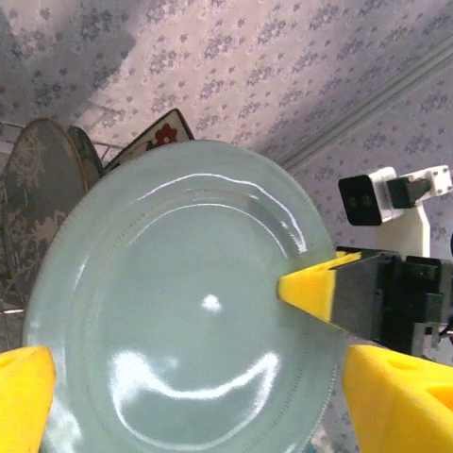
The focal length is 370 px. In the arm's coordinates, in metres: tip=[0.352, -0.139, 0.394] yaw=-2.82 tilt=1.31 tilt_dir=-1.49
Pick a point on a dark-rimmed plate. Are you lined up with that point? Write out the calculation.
Dark-rimmed plate: at (87, 152)
Spot straight below the gripper: left of the picture
Offset right in the picture ≈ 0.000 m
Offset up in the picture ≈ 0.278 m
Picture right, in the arm's axes = (cos(yaw), sin(yaw)) = (cos(-2.82), sin(-2.82)) = (-0.949, -0.316)
Picture up, in the arm's axes = (-sin(yaw), cos(yaw)) = (0.316, -0.949)
Move = offset right · picture right + offset up · picture up = 0.000 · (-0.949, -0.316) + 0.278 · (0.316, -0.949) = (0.088, -0.264) m
Target = tip + move = (0.352, -0.139) + (0.088, -0.264) = (0.440, -0.403) m
Distance to move = √(0.088² + (-0.264)²) = 0.278 m
Lined up (within 0.02 m)? 0.278 ≥ 0.02, so no
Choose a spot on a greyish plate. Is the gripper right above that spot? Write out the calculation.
Greyish plate: at (42, 189)
Spot straight below the gripper: left of the picture
Offset right in the picture ≈ -0.014 m (as if seen from straight overhead; perspective puts the point's pixel right of the landing spot)
Offset up in the picture ≈ 0.275 m
Picture right, in the arm's axes = (cos(yaw), sin(yaw)) = (cos(-2.82), sin(-2.82)) = (-0.949, -0.316)
Picture up, in the arm's axes = (-sin(yaw), cos(yaw)) = (0.316, -0.949)
Move = offset right · picture right + offset up · picture up = -0.014 · (-0.949, -0.316) + 0.275 · (0.316, -0.949) = (0.100, -0.257) m
Target = tip + move = (0.352, -0.139) + (0.100, -0.257) = (0.452, -0.396) m
Distance to move = √(0.100² + (-0.257)²) = 0.276 m
Lined up (within 0.02 m)? 0.276 ≥ 0.02, so no
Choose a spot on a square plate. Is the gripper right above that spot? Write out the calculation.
Square plate: at (165, 132)
Spot straight below the gripper: left of the picture
Offset right in the picture ≈ 0.086 m
Offset up in the picture ≈ 0.401 m
Picture right, in the arm's axes = (cos(yaw), sin(yaw)) = (cos(-2.82), sin(-2.82)) = (-0.949, -0.316)
Picture up, in the arm's axes = (-sin(yaw), cos(yaw)) = (0.316, -0.949)
Move = offset right · picture right + offset up · picture up = 0.086 · (-0.949, -0.316) + 0.401 · (0.316, -0.949) = (0.045, -0.408) m
Target = tip + move = (0.352, -0.139) + (0.045, -0.408) = (0.397, -0.547) m
Distance to move = √(0.045² + (-0.408)²) = 0.410 m
Lined up (within 0.02 m)? 0.410 ≥ 0.02, so no
